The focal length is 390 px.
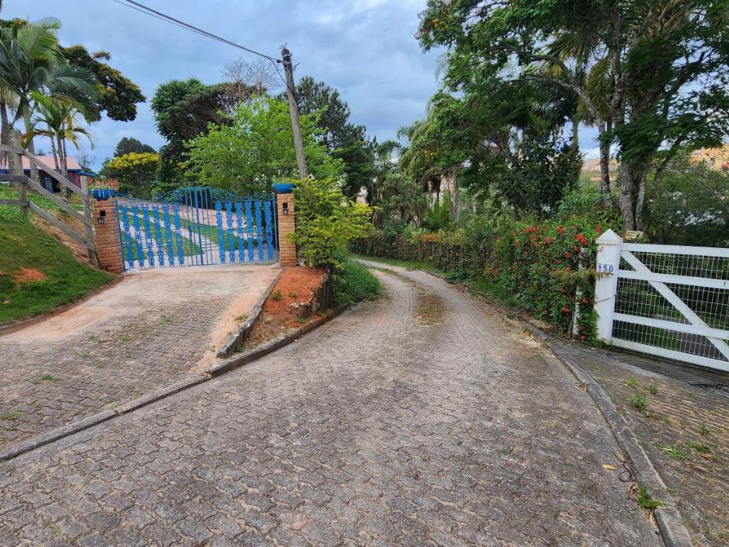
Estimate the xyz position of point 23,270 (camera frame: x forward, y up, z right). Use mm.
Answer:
(5976, 53, -5797)

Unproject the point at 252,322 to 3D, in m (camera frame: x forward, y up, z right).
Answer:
(5.47, -0.71, -1.65)

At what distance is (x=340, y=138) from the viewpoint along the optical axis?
27.9 metres

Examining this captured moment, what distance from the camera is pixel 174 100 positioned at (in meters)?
27.3

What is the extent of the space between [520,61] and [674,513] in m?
10.7

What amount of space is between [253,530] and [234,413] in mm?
1403

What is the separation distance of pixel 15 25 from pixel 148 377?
60.9ft

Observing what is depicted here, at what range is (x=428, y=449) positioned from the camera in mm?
3086

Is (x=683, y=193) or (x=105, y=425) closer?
(x=105, y=425)

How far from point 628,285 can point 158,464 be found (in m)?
6.21

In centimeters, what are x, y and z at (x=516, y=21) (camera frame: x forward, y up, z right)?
(859, 528, 311)

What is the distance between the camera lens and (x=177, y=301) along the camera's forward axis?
6.23m

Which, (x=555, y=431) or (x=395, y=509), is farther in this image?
(x=555, y=431)

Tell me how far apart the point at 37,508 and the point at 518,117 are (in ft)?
49.0

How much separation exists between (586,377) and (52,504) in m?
5.14

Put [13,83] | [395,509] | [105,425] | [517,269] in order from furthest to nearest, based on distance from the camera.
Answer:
[13,83] > [517,269] > [105,425] > [395,509]

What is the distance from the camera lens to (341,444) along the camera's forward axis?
3.06 metres

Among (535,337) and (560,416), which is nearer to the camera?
(560,416)

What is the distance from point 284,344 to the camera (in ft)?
18.3

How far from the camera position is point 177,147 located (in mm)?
27214

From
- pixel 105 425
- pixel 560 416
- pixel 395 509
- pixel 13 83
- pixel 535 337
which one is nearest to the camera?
pixel 395 509

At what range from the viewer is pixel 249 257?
9218mm

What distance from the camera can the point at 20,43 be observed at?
500 inches
